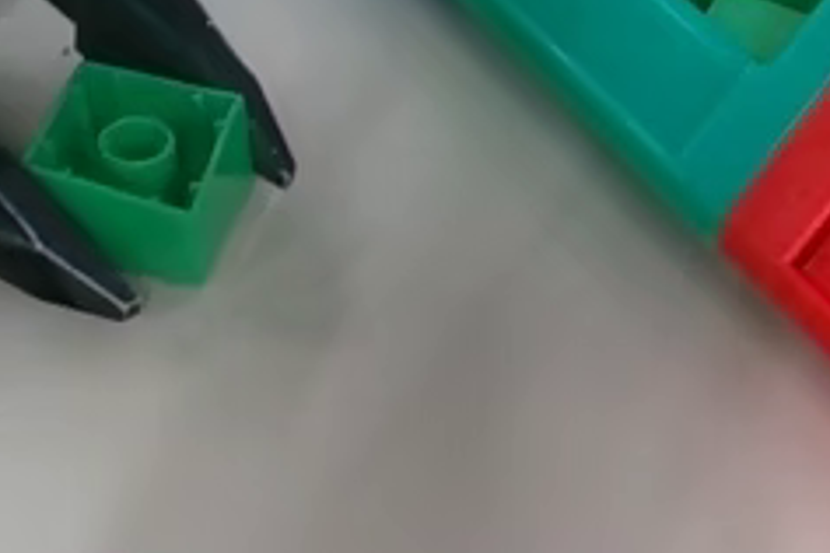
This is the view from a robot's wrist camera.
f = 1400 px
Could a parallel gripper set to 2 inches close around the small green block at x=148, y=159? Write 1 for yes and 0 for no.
1
